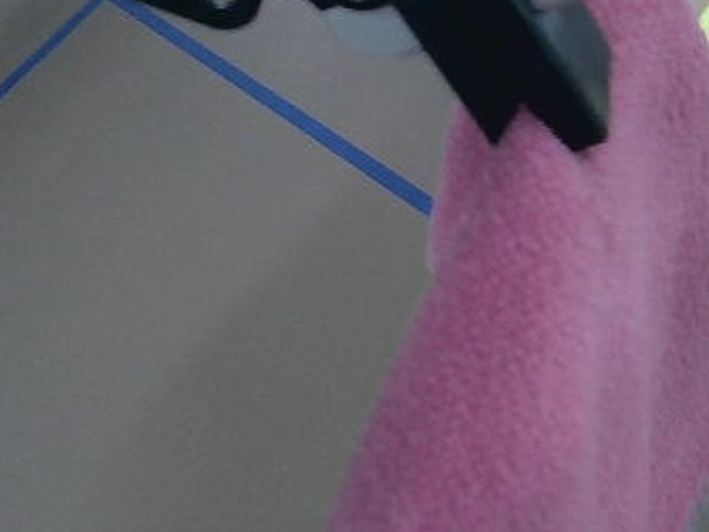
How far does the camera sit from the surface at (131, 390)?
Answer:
0.508 m
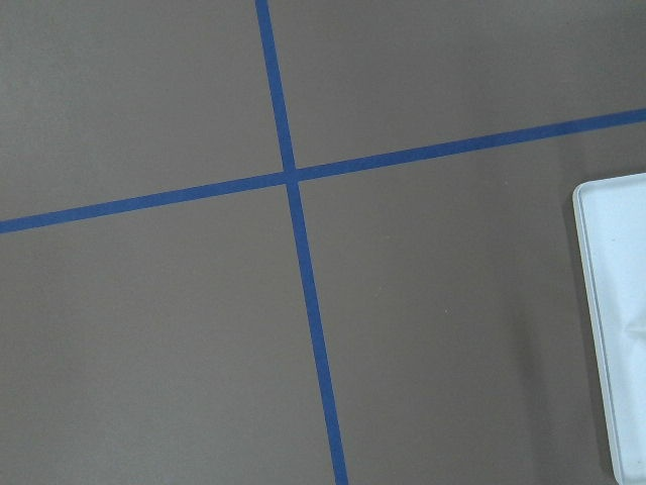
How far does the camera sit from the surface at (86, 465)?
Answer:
0.384 m
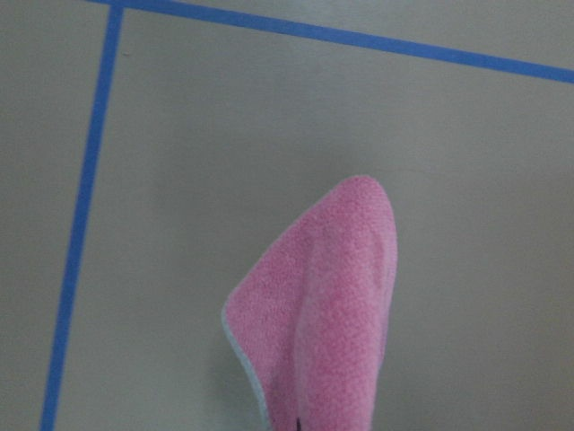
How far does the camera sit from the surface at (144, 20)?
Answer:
0.292 m
